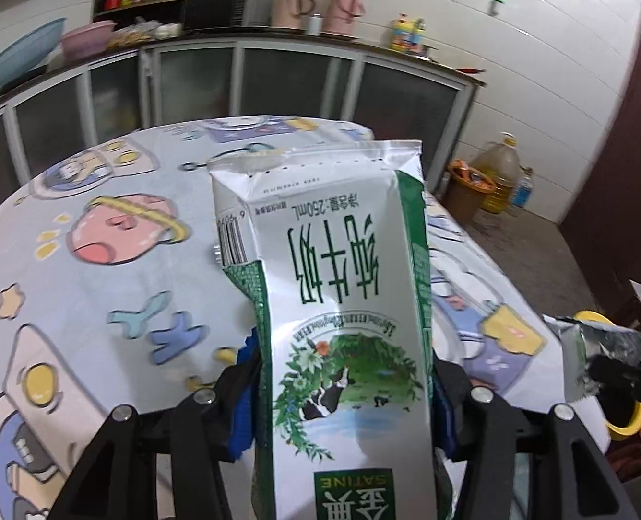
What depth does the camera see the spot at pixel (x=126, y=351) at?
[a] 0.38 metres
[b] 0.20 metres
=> b
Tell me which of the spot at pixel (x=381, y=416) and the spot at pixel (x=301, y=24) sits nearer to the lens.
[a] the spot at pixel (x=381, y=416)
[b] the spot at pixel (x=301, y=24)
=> a
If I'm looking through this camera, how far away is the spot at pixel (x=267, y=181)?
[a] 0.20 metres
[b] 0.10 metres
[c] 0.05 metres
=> b
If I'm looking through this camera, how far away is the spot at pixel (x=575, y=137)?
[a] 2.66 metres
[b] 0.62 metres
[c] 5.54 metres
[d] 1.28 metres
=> d
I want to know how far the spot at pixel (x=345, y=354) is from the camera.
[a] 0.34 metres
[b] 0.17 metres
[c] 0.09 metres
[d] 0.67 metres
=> c
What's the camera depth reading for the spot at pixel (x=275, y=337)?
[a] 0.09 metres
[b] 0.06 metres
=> a
